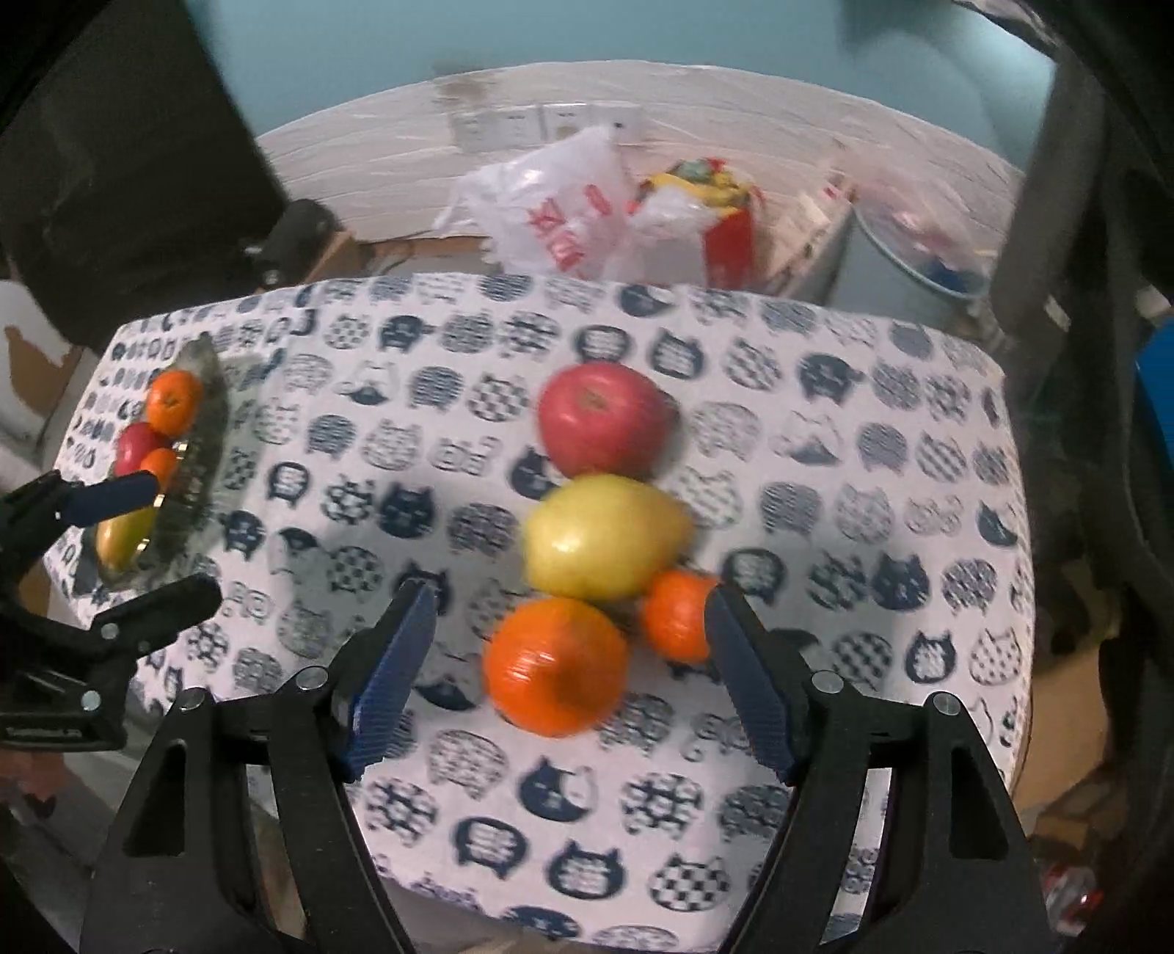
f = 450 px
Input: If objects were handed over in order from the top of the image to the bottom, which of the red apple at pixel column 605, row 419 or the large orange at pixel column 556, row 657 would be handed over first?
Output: the red apple
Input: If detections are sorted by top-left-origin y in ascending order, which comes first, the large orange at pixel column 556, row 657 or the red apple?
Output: the red apple
